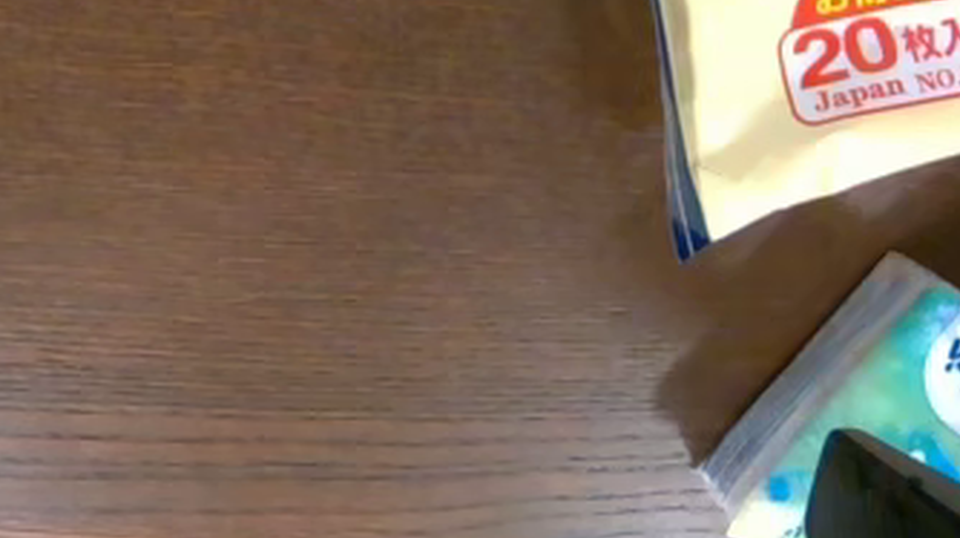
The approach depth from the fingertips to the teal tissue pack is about nine centimetres.
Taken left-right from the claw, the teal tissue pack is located twelve centimetres to the right.
